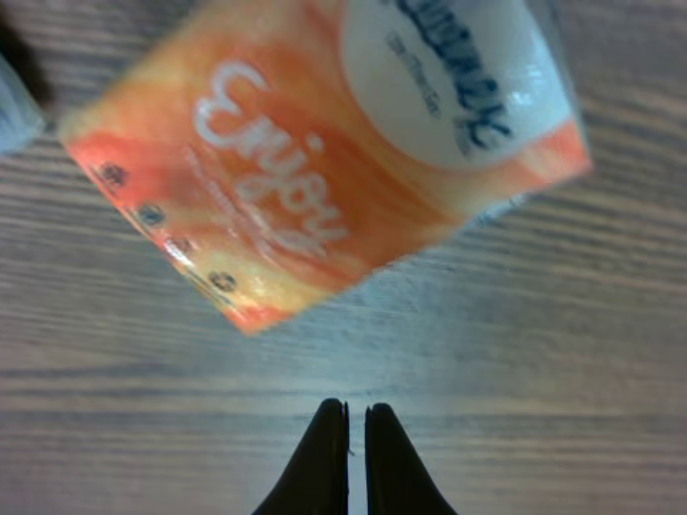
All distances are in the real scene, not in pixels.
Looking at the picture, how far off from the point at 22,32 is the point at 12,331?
91 mm

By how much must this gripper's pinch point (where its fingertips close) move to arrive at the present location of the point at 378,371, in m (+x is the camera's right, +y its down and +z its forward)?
(0.006, 0.000, 0.046)

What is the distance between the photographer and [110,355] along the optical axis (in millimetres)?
147

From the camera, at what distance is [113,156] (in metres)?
0.075

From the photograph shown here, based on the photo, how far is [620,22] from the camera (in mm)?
81

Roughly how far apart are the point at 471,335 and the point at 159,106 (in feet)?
0.320

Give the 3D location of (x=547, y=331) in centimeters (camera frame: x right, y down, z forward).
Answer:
(5.7, 2.0, 12.6)

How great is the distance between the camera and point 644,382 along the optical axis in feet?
0.442

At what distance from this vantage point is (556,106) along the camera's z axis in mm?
66

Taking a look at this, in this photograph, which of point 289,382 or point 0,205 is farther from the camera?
point 289,382

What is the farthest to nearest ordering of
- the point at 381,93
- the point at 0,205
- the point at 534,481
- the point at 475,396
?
the point at 534,481 > the point at 475,396 > the point at 0,205 > the point at 381,93

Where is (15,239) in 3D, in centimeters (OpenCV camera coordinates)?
(-8.5, -0.5, 12.4)

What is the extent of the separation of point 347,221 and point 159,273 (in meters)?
0.070

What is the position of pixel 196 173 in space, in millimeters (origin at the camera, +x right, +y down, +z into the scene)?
(-23, -13, 74)

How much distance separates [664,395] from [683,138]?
0.086m

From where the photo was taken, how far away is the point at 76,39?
9.3cm

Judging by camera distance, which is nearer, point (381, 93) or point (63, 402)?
point (381, 93)

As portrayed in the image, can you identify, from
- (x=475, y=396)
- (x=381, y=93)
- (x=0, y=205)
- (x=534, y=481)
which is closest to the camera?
(x=381, y=93)

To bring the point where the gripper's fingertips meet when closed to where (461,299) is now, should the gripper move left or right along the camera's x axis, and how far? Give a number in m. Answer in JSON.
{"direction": "right", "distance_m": 0.027}

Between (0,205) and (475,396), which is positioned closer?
(0,205)

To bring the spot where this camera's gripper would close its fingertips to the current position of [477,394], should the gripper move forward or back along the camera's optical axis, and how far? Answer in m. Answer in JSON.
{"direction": "forward", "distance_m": 0.049}

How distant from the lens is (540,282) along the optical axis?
117 mm

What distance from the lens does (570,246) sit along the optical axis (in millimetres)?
110

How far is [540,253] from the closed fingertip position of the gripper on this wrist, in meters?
0.059

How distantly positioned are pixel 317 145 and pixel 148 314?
8.9 centimetres

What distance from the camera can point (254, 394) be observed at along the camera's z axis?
0.152m
